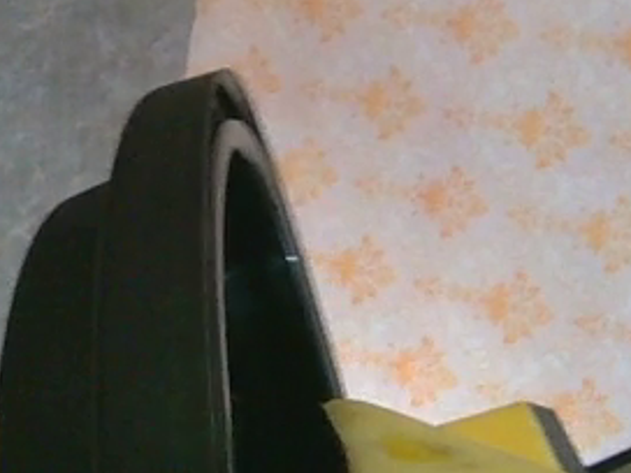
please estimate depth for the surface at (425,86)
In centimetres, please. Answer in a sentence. Seen from the camera, the surface at (425,86) lies at a depth of 75.1 centimetres.
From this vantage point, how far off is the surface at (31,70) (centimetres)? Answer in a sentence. Seen from the camera, the surface at (31,70) lies at a depth of 52.5 centimetres.
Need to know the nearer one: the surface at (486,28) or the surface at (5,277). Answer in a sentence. Of the surface at (486,28) and the surface at (5,277), the camera is closer to the surface at (5,277).
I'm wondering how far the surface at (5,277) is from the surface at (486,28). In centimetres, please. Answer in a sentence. distance from the surface at (486,28) to the surface at (5,277) is roughly 41.6 centimetres
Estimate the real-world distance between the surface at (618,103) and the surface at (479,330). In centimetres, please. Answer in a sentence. The estimated distance from the surface at (479,330) to the surface at (618,103) is 20.9 centimetres.
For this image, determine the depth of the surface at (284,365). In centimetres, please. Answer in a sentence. The estimated depth of the surface at (284,365) from the camera is 13.3 centimetres.
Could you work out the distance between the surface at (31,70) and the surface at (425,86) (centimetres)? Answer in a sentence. The surface at (425,86) lies at a distance from the surface at (31,70) of about 34.4 centimetres.
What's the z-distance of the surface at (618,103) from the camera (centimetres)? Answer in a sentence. The surface at (618,103) sits 71.5 centimetres from the camera.
